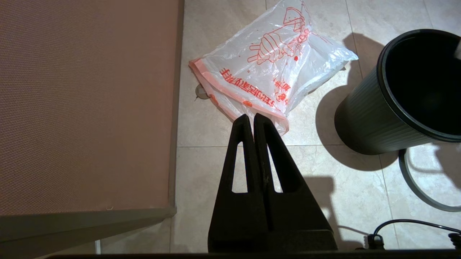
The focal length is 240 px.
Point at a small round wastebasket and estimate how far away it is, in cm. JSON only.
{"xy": [397, 113], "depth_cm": 44.9}
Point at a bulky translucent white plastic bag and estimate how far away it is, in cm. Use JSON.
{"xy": [276, 61], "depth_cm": 73.7}
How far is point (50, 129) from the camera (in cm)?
21.9
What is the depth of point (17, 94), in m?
0.188
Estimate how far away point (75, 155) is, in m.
0.251
